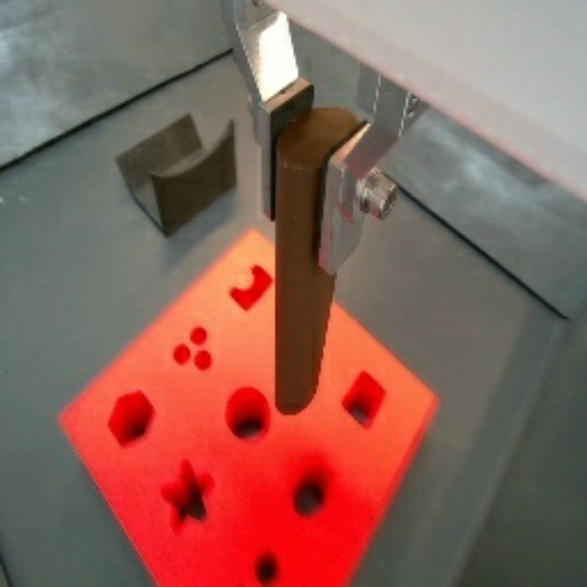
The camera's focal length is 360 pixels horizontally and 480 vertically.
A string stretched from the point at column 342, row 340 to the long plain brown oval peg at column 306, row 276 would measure 19.5cm.
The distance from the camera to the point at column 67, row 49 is 51.9cm.
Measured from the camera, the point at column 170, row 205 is 43.0cm away.
